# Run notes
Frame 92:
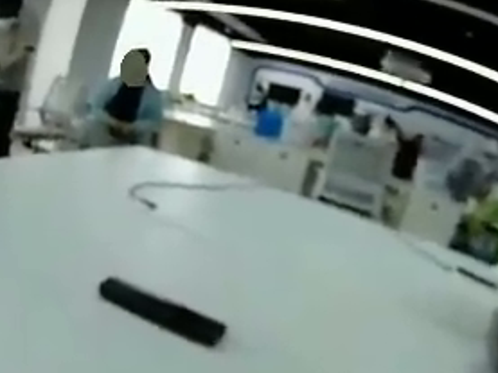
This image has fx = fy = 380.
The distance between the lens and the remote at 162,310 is thirty-seven centimetres.
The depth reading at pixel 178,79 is five hundred centimetres.
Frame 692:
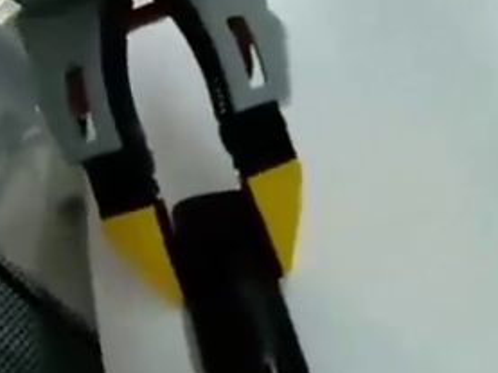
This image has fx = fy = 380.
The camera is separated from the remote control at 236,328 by thirteen centimetres.
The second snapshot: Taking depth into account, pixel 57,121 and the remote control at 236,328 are ten centimetres apart.
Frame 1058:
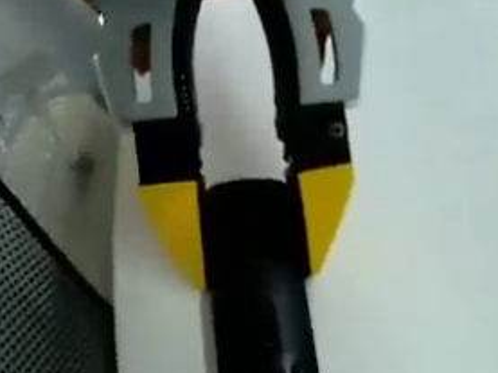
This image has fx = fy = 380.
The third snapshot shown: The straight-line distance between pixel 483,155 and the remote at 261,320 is sixteen centimetres.
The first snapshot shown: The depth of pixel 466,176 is two hundred ninety-nine centimetres.
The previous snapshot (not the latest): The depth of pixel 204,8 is twelve centimetres.
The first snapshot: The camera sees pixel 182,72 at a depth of five hundred centimetres.
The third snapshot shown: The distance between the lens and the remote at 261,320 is thirteen centimetres.
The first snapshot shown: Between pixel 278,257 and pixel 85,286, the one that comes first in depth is pixel 85,286.
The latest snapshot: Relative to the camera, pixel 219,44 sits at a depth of twenty-four centimetres.
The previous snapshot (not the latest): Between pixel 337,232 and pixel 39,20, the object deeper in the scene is pixel 337,232.
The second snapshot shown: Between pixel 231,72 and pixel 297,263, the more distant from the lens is pixel 297,263.
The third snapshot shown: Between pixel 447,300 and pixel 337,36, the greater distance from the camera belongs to pixel 447,300.
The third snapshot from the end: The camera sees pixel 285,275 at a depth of fifty-six centimetres.
